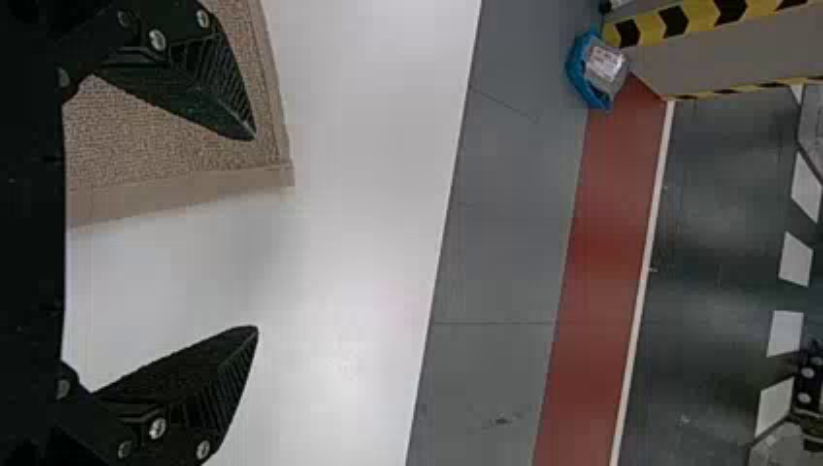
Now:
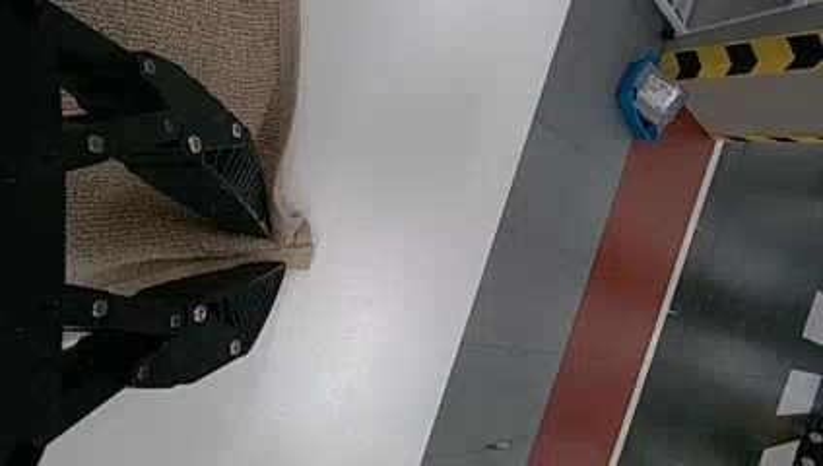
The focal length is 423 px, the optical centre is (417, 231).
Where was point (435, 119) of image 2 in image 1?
[389, 73]
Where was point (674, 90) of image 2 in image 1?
[618, 58]
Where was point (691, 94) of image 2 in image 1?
[635, 60]
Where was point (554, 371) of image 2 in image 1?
[549, 340]
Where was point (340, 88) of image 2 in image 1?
[310, 53]
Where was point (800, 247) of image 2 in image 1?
[763, 193]
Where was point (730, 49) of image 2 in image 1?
[663, 13]
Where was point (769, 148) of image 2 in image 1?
[715, 102]
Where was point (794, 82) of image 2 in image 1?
[727, 37]
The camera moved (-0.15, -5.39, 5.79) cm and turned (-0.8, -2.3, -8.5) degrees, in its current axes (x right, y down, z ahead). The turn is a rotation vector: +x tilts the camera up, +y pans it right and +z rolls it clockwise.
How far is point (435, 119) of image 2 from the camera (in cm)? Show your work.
Match in image 1: (389, 73)
Lens distortion: small
Without the rotation = (389, 73) rotated by (0.8, 2.3, 8.5) degrees = (430, 65)
Disparity in y = 65 − 119 = -54 px
Pixels from centre = 65 − 231 = -166 px
Depth = (focal length × move down − pixels from centre × move ahead) / disparity = (423 × (-5.39) − (-166) × 5.79) / (-54) = (-2279.97 − (-961.14)) / (-54) = -1318.83 / (-54) = 24.4 cm
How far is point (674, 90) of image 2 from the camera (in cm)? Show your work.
Match in image 1: (618, 58)
Lens distortion: small
Without the rotation = (618, 58) rotated by (0.8, 2.3, 8.5) degrees = (665, 81)
Disparity in x = 665 − 674 = -9 px, too small to triangulate
Estimated depth ≈ 168.1 cm
